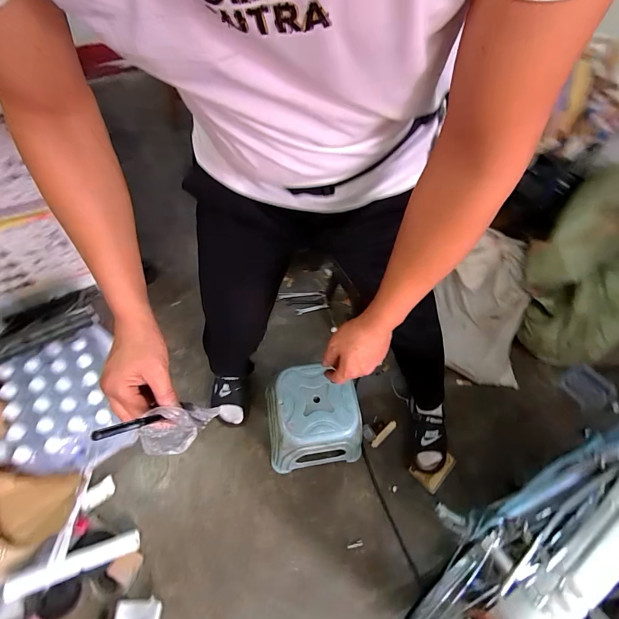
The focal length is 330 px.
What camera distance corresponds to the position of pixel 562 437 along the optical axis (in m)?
1.074

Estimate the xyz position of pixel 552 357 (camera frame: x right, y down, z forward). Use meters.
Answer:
(0.884, 0.173, 1.206)

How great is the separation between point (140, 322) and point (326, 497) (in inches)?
32.79

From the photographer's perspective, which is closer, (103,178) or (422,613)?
(103,178)

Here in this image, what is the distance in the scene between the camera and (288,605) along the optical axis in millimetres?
819

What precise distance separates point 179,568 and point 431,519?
0.701 m

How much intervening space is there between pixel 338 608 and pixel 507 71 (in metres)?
1.083

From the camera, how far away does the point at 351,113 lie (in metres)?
0.290

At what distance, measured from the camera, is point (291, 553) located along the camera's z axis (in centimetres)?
88.9

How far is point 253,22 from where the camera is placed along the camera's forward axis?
196 millimetres

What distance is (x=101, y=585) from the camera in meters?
0.851

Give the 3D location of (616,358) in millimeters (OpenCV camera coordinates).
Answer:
(1196, 190, 1296)

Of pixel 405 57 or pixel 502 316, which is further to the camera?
pixel 502 316

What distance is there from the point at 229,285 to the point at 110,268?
231 millimetres

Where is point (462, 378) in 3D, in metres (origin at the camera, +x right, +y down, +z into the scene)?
(0.556, 0.251, 1.204)

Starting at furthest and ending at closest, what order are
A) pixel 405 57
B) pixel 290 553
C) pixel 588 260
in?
1. pixel 588 260
2. pixel 290 553
3. pixel 405 57

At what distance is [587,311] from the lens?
3.703ft

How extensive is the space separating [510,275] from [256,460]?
1.088 m

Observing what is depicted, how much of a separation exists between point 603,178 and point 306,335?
3.575ft

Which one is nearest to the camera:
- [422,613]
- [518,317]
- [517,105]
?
[517,105]

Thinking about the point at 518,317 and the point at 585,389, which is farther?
the point at 518,317

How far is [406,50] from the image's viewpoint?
0.212 m

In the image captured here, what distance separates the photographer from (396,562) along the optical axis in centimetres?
89.7
